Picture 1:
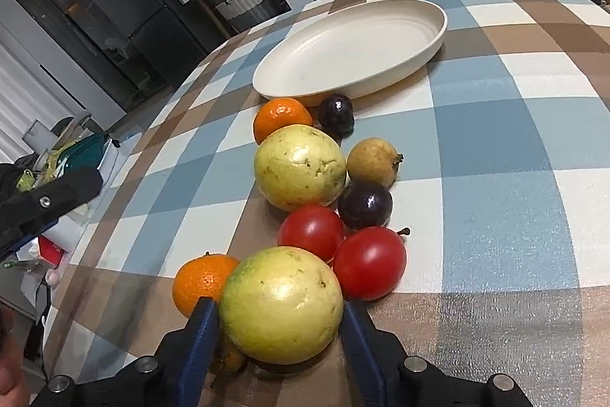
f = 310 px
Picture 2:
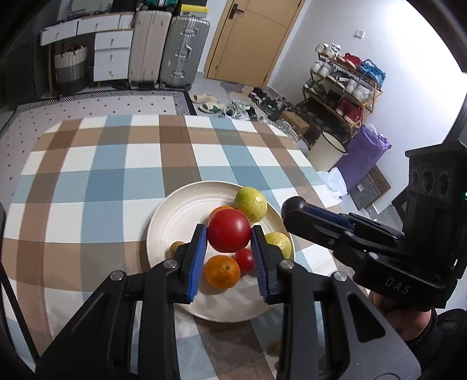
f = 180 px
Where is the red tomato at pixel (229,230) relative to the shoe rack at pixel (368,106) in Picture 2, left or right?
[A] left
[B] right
A
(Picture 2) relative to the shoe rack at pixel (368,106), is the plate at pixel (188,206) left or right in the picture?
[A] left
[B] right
A
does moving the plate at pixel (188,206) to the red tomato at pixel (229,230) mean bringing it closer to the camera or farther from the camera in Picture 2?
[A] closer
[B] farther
A
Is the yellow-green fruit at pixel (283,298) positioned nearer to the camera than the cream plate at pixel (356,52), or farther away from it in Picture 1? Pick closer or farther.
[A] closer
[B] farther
A
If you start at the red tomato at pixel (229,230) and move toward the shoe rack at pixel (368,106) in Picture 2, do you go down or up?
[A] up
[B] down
A
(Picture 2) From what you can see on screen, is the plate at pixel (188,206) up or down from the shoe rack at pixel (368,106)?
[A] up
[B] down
B
